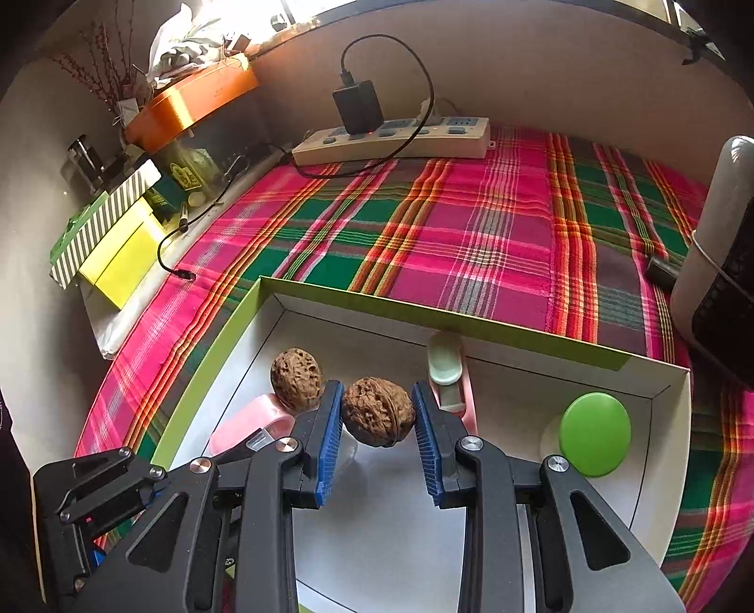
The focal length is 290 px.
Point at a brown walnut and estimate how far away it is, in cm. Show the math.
Pixel: (378, 411)
Edges: (341, 400), (413, 424)
Span in pixels = √((413 - 341)² + (424 - 400)²) = 76 px
Real span ≈ 2.9 cm
Depth = focal length × real span / span in pixels = 290 × 2.9 / 76 = 11.1 cm
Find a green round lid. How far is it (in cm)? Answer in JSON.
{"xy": [595, 426], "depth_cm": 7.9}
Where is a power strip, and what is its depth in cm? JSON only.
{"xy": [456, 137], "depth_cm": 24.8}
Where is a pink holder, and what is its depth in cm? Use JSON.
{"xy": [265, 411], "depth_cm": 13.2}
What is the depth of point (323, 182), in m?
0.308
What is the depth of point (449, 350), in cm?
12.5
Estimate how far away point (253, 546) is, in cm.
4.2
